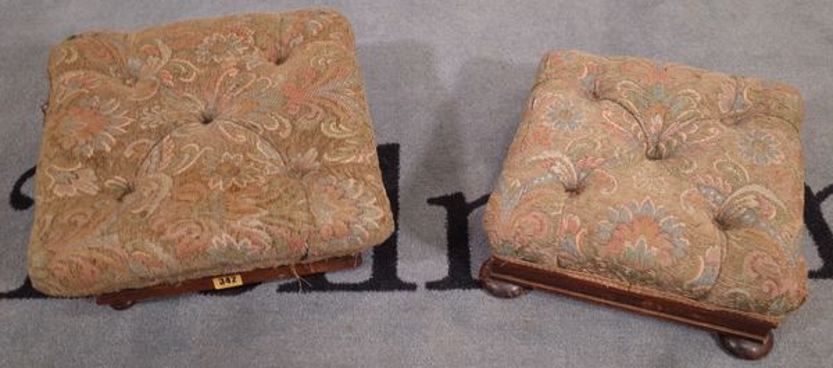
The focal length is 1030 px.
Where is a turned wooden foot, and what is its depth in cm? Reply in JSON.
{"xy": [746, 346], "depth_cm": 116.9}
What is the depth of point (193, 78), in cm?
119.4
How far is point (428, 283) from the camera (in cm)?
126.9
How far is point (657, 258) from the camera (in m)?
1.070
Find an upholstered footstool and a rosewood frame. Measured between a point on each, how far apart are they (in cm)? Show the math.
Upholstered footstool: at (204, 157), depth ≈ 112.1 cm
Rosewood frame: at (650, 304), depth ≈ 115.6 cm
Difference in the image plane ≈ 52.2 cm
Depth difference = 115.6 − 112.1 = 3.5 cm
Straight-line distance = √(difference in the image plane² + depth difference²) = √(52.2² + 3.5²) = 52.3 cm
